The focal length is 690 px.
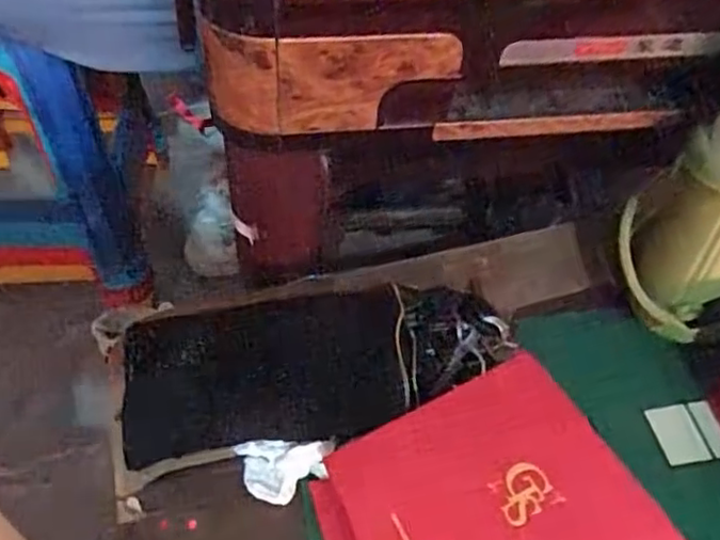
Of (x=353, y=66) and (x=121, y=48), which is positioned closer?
(x=353, y=66)

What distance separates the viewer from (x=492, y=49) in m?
0.381

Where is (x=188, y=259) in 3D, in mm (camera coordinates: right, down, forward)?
(-263, -17, 1035)

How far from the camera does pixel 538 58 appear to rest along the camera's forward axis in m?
0.393

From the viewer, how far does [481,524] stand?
372 millimetres

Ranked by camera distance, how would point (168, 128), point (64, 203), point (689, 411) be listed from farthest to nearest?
point (168, 128), point (64, 203), point (689, 411)

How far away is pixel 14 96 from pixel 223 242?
0.375 meters

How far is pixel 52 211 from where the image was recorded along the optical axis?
920 mm

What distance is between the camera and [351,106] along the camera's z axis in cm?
40.2

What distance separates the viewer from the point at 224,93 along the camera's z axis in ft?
1.312

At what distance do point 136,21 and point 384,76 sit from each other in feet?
1.306

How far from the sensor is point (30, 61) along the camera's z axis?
2.689 ft

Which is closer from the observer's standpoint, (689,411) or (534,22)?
(534,22)

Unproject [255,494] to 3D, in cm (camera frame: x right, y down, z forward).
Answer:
(-6.5, 13.7, 42.7)

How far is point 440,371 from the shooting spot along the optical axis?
1.576 ft

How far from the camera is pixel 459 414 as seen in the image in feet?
1.319

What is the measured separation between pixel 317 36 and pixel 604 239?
0.989ft

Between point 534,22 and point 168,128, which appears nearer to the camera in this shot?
point 534,22

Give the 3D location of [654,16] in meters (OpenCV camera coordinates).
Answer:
(0.158, -0.138, 0.383)

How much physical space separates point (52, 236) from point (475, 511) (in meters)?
0.770

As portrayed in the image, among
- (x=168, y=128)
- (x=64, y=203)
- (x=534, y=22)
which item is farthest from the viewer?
(x=168, y=128)

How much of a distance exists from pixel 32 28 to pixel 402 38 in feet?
1.597

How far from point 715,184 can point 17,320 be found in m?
0.927
